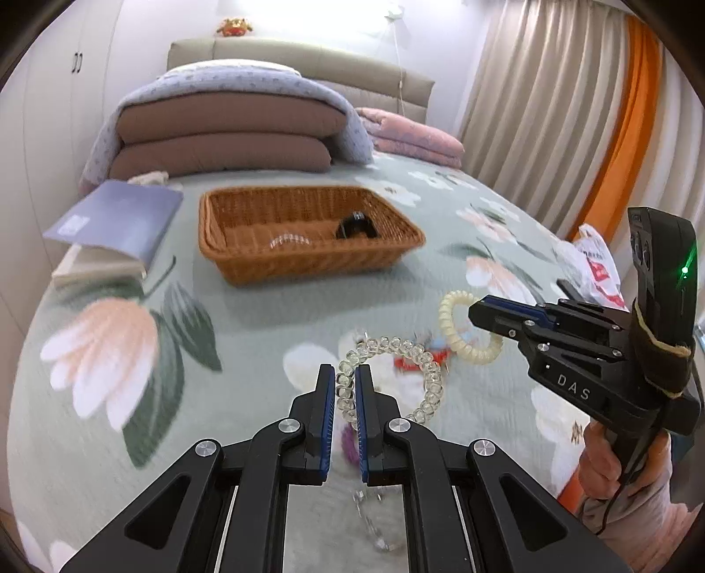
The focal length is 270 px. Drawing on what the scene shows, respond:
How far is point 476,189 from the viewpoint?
1149mm

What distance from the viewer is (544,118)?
119.3 centimetres

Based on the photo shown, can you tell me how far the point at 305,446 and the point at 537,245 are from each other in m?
0.973

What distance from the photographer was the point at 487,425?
23.1 cm

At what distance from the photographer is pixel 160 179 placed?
0.427 metres

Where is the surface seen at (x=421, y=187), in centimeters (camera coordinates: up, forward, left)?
(38.8, 84.4, -25.0)

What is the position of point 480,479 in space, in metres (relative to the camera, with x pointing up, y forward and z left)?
(-0.046, 0.054, -0.035)

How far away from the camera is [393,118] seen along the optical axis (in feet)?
3.869

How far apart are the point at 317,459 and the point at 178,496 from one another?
4.3cm

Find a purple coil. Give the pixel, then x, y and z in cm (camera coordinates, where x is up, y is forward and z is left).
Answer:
(350,445), at (-11.4, 19.4, -0.2)

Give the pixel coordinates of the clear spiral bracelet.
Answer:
[398,349]

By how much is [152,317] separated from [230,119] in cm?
54.5

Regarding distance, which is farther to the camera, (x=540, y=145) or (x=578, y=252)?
(x=540, y=145)

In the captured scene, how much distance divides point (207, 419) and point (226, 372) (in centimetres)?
4.9

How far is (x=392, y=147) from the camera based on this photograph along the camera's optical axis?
126.7 cm

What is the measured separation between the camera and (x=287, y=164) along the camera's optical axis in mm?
656

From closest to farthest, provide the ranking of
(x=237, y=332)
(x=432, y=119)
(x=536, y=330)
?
(x=536, y=330) < (x=237, y=332) < (x=432, y=119)

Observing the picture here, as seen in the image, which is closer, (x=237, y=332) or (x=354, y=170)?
(x=237, y=332)

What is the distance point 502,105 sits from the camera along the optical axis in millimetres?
1476
